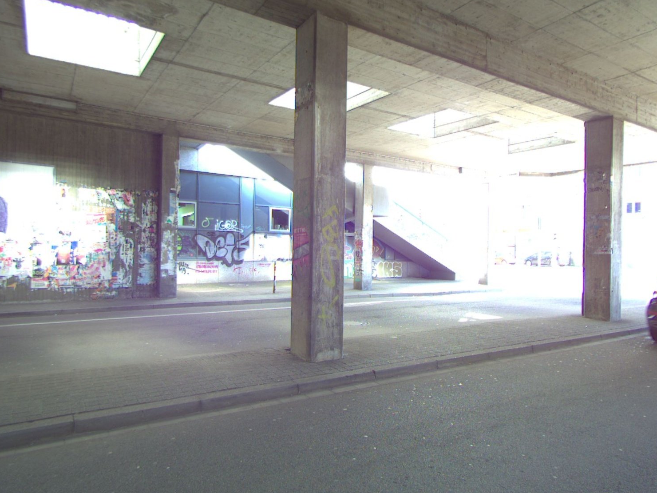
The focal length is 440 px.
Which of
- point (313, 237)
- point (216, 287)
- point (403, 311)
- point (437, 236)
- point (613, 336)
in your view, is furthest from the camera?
point (437, 236)

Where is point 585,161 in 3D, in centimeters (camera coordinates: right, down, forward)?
(543, -172, 948)

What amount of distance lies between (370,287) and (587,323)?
27.1ft

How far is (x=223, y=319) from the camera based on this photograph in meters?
8.78

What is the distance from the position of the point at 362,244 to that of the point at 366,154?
3.19 metres

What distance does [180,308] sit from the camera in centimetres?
1055

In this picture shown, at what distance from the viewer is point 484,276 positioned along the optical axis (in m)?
19.9

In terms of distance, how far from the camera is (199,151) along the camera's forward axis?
1623 centimetres

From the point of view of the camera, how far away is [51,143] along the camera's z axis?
10.7 meters

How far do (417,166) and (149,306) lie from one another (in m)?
11.5

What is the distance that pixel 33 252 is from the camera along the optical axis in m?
10.5

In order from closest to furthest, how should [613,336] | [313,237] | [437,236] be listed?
[313,237]
[613,336]
[437,236]

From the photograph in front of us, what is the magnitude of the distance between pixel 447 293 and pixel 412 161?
533 centimetres

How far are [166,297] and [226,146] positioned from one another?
19.9 ft

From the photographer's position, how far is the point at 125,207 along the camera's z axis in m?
11.7

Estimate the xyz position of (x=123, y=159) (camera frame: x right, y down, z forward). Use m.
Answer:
(-5.58, -2.27, 11.70)

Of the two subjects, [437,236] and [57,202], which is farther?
[437,236]

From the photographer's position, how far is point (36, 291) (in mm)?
10575

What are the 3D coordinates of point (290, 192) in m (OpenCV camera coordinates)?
(-0.48, -0.65, 5.51)

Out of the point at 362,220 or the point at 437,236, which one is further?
the point at 437,236

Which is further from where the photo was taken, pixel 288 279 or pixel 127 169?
pixel 127 169

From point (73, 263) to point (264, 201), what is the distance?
8168 mm

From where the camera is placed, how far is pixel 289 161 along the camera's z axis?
5.49 metres
